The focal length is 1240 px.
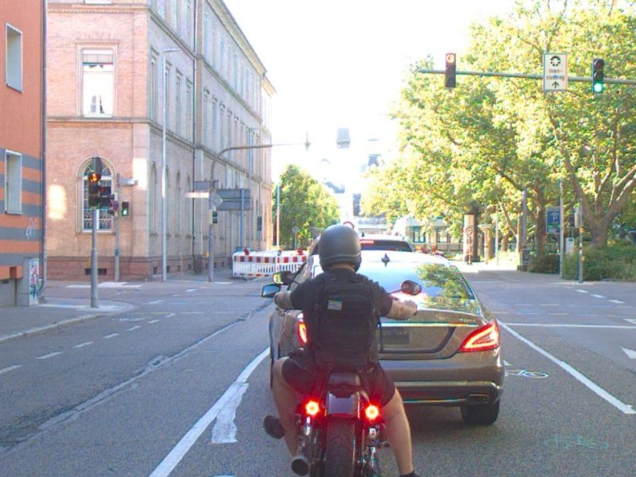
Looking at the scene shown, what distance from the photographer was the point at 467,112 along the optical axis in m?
69.7

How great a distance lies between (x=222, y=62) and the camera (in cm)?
7010

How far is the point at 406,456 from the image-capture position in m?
7.56

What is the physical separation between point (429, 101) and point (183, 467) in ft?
225

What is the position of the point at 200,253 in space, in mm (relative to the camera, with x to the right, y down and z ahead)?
(-5700, 733, 61046)

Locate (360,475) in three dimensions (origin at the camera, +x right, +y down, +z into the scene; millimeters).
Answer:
(241, 1271, 7006)

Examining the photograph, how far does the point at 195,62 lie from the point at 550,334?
136 ft

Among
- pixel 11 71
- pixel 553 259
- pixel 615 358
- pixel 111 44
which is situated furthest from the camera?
pixel 553 259

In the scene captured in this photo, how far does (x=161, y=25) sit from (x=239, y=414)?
41476mm

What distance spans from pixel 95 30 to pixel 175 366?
1365 inches

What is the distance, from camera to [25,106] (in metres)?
30.1

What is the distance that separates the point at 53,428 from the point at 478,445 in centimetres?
383

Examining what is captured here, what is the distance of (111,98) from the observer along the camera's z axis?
1944 inches

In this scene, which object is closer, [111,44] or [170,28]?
[111,44]

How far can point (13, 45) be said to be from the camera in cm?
3000

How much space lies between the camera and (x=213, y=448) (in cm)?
956

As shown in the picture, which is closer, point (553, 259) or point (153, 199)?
point (153, 199)

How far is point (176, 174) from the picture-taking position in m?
55.5

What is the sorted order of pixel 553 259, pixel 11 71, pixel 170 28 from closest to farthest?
pixel 11 71 < pixel 170 28 < pixel 553 259

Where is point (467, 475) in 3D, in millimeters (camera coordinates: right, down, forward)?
(995, 1504, 8236)

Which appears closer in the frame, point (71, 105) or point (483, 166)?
point (71, 105)

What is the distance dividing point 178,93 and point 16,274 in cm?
2835

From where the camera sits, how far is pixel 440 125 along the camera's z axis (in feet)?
255
